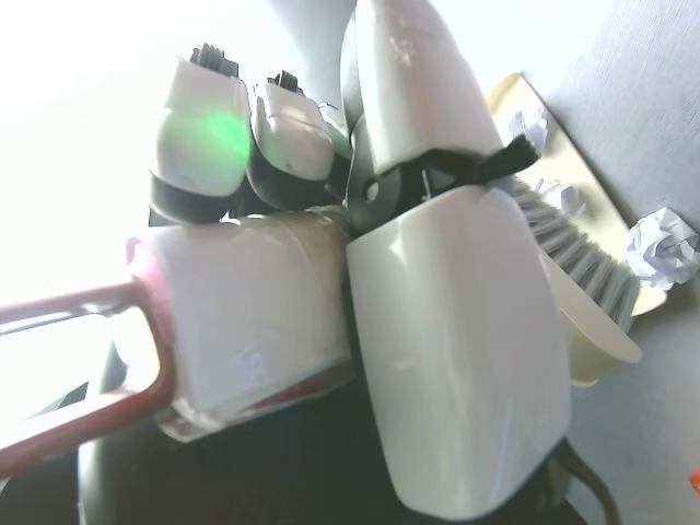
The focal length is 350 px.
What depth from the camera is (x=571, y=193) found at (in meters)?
0.209
